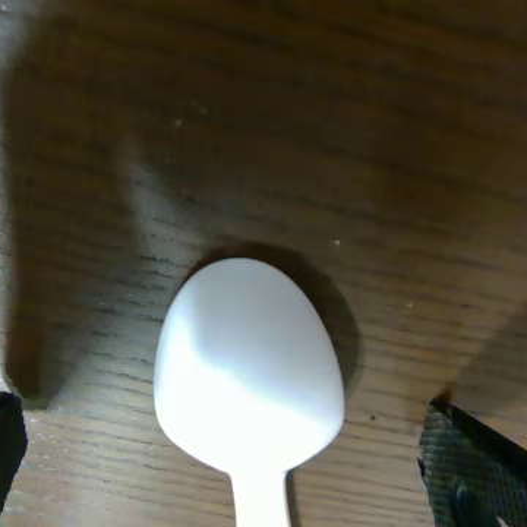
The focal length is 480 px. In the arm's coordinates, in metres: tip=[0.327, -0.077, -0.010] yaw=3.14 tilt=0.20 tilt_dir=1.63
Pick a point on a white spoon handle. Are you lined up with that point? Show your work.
White spoon handle: at (259, 491)
Going straight down, the gripper lands at: (217, 435)
Offset right in the image ≈ 0.010 m
Offset up in the image ≈ -0.026 m
Image right, in the arm's axes = (cos(yaw), sin(yaw)) = (cos(3.14), sin(3.14)) = (-1.000, 0.002)
Image up, in the arm's axes = (-sin(yaw), cos(yaw)) = (-0.002, -1.000)
Move = offset right × image right + offset up × image up = 0.010 × (-1.000, 0.002) + (-0.026) × (-0.002, -1.000) = (-0.010, 0.026) m
New position = tip + move = (0.327, -0.077) + (-0.010, 0.026) = (0.317, -0.051) m
Length of the move = √((-0.010)² + 0.026²) = 0.028 m
Lined up (within 0.02 m)? 0.028 ≥ 0.02, so no
